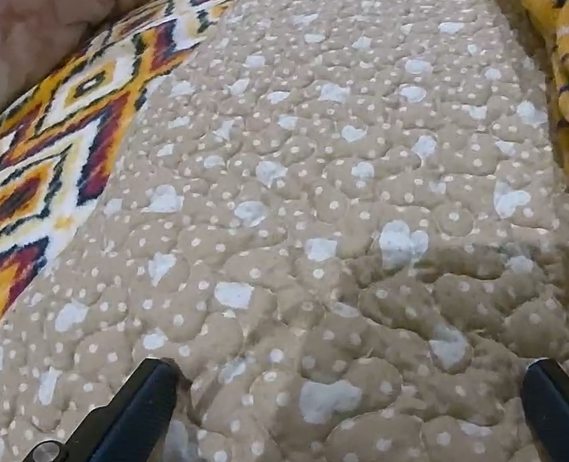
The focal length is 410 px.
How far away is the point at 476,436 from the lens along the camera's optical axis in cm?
8.7

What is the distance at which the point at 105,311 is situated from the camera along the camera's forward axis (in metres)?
0.137

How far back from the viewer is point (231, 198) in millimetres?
165

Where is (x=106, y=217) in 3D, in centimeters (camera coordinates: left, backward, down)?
(8.1, -17.4, -0.6)

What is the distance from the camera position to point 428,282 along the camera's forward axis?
0.122 meters

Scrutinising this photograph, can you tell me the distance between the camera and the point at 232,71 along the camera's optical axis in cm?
23.5

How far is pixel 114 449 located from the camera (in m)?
0.075

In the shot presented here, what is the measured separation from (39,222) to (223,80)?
0.440 ft

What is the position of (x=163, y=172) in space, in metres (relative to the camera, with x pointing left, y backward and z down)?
(0.057, -0.186, -0.027)

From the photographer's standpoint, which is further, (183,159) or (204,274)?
(183,159)

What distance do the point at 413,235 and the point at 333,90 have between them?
0.102 meters

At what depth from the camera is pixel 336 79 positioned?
20.8 cm

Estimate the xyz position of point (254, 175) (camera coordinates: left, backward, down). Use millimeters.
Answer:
(13, -173, -23)

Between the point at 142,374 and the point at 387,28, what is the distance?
23.7 centimetres

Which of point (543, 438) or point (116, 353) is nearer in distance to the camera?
point (543, 438)

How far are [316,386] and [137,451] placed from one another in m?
0.051

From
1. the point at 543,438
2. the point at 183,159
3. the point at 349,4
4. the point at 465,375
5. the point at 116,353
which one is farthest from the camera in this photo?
the point at 349,4

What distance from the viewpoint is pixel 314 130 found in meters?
0.184

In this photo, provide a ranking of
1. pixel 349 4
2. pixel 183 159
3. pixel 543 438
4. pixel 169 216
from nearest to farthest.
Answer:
pixel 543 438
pixel 169 216
pixel 183 159
pixel 349 4

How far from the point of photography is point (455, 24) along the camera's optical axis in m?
0.225

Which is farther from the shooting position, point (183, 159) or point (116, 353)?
point (183, 159)

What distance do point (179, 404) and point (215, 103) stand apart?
6.39 inches

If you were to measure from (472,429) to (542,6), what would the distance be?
0.182 m
